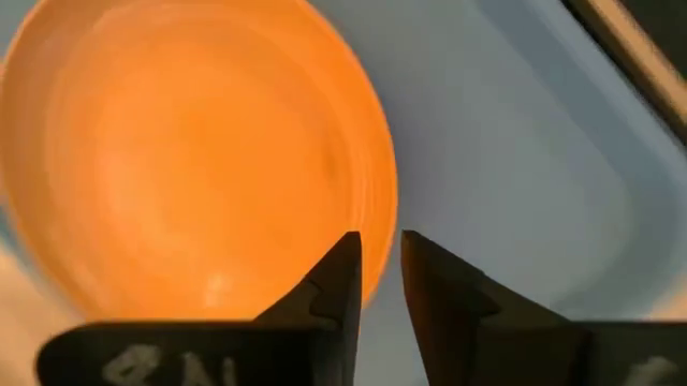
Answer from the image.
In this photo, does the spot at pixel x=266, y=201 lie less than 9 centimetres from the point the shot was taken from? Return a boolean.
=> False
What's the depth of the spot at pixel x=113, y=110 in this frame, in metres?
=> It's about 0.226 metres away.
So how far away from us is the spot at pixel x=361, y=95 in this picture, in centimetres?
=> Depth: 17.8 centimetres.
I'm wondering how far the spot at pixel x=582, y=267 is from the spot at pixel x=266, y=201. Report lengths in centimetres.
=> Roughly 19.9 centimetres.
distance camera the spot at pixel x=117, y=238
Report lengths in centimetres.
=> 24.4 centimetres.
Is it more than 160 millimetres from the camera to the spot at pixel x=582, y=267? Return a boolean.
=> True
